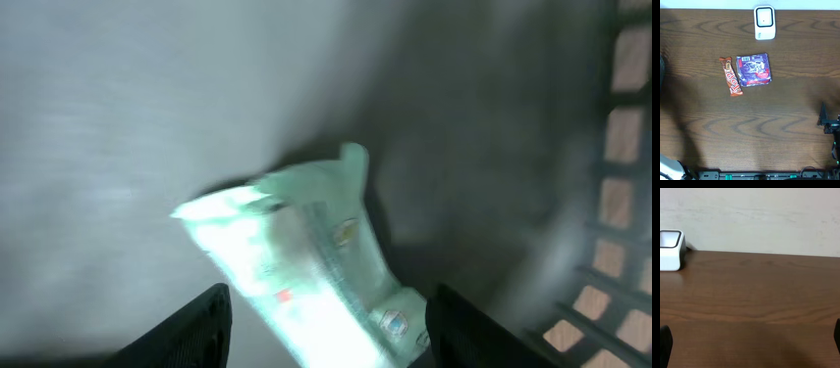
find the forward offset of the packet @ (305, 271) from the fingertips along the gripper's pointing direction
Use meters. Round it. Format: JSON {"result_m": 0.03}
